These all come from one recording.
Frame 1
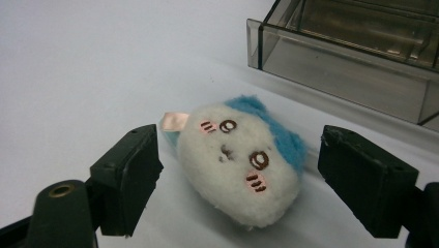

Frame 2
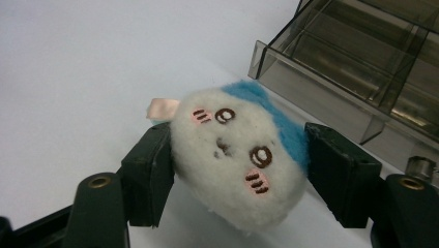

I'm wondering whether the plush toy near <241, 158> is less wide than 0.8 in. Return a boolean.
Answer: False
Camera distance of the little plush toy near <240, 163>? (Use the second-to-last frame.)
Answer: I'd estimate 3.7 in.
